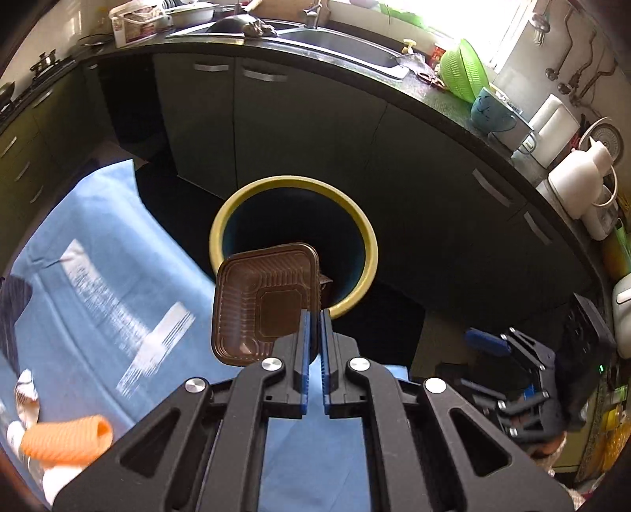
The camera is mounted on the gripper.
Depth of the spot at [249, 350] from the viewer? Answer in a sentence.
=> The camera is separated from the spot at [249, 350] by 5.4 in.
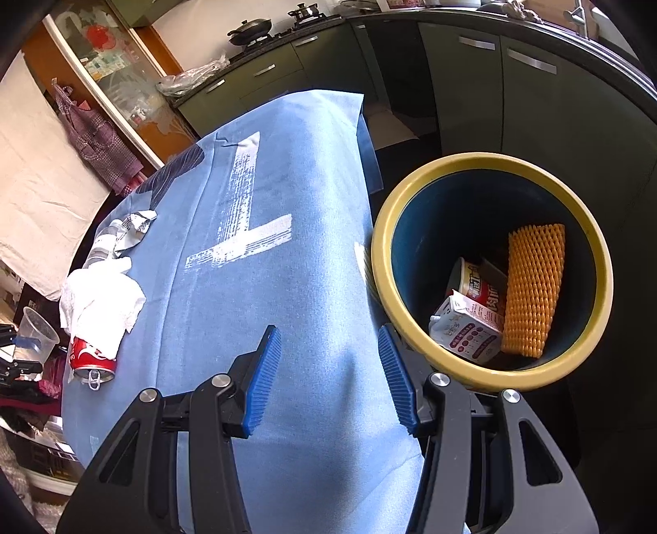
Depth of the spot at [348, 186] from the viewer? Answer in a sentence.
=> The camera is separated from the spot at [348, 186] by 9.1 in.
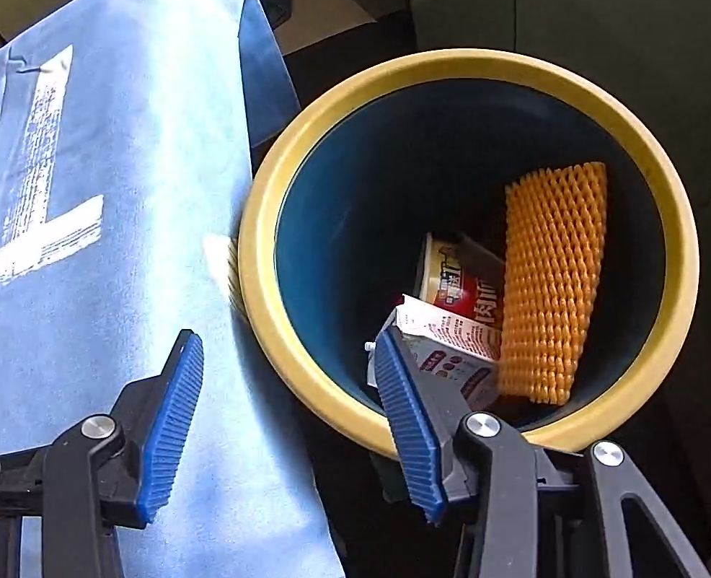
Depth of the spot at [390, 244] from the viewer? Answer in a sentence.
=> The camera is separated from the spot at [390, 244] by 13.4 in.
